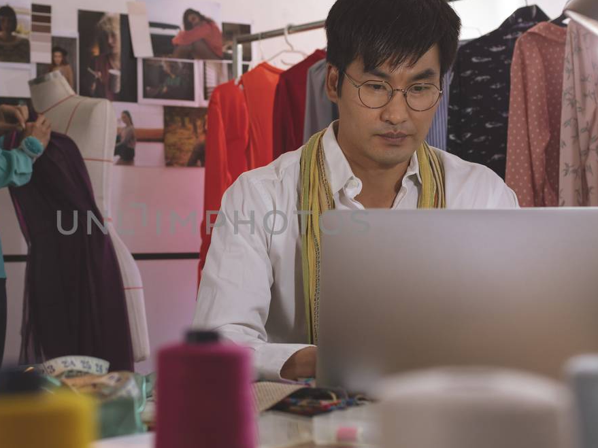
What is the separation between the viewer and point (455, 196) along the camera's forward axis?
2109 millimetres

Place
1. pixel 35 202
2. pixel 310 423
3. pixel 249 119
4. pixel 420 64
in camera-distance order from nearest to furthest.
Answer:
1. pixel 310 423
2. pixel 420 64
3. pixel 35 202
4. pixel 249 119

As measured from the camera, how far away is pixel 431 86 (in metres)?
2.02

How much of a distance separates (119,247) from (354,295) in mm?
1821

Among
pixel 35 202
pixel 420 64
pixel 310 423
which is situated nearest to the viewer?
pixel 310 423

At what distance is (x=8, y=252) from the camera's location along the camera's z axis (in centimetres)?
301

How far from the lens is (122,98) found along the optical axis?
327 centimetres

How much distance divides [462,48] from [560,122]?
44cm

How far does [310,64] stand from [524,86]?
0.70 metres

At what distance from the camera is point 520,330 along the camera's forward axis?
109 cm

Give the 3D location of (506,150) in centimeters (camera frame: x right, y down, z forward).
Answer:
(68, -24, 306)

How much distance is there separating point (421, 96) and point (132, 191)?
1564 millimetres

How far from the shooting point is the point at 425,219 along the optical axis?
1108mm

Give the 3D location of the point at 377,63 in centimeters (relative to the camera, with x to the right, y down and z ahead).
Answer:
(17, -35, 198)

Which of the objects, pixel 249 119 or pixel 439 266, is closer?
pixel 439 266

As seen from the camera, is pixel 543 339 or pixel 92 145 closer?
pixel 543 339

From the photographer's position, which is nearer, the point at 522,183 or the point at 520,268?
the point at 520,268

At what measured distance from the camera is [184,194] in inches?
133

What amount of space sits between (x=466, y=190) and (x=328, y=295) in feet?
3.40

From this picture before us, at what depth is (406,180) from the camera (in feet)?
6.84

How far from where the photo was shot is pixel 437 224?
1101mm

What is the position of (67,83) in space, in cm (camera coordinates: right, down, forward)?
(-81, -49, 308)

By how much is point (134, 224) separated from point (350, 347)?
223cm
